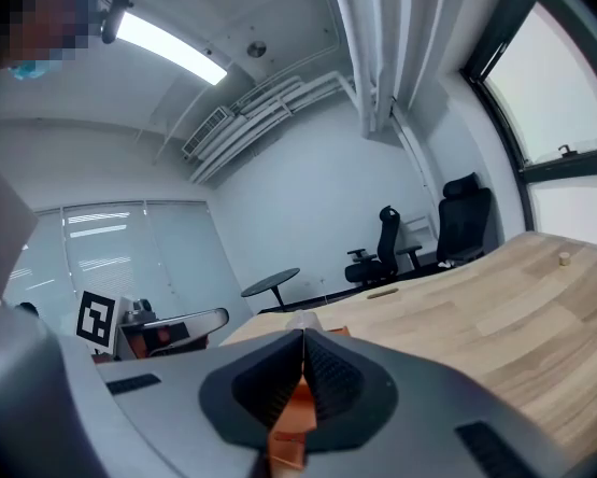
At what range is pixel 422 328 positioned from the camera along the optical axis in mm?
284

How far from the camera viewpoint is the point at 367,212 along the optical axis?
1.949 metres

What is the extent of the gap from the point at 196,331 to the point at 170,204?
2670 millimetres

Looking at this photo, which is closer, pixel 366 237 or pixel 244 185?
pixel 366 237

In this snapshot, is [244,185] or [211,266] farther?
[244,185]

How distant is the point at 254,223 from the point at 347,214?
1.433 m

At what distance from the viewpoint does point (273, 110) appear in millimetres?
1791

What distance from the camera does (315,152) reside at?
82.77 inches

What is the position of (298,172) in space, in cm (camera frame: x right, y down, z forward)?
(-0.3, -93.4, 222.0)

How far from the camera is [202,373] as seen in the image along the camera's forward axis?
59 mm

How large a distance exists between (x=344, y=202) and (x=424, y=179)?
3.180ft

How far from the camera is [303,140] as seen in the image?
2140 millimetres

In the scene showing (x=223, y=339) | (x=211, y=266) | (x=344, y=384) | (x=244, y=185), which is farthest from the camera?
(x=244, y=185)

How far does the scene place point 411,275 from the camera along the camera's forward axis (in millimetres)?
1155

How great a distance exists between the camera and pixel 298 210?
2.275 meters

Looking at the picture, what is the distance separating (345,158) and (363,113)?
0.641 meters

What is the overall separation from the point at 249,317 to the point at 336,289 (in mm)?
1559

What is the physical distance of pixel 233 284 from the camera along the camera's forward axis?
255.4cm

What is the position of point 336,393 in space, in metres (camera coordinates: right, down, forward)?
(0.021, 0.089, 0.070)

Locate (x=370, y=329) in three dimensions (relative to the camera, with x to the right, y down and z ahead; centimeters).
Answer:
(19.1, 23.9, 37.1)

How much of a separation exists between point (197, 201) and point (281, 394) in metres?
2.985

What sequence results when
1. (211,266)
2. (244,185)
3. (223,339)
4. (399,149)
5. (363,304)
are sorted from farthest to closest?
(244,185) → (211,266) → (223,339) → (399,149) → (363,304)
